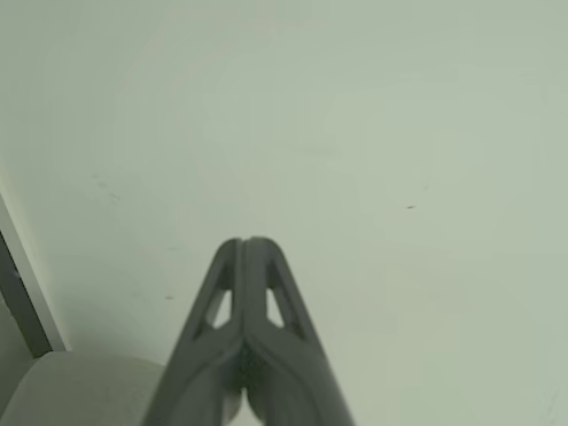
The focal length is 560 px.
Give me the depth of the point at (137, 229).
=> 27.3 in
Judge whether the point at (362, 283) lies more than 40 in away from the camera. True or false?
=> False
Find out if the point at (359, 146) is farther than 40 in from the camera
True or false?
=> False
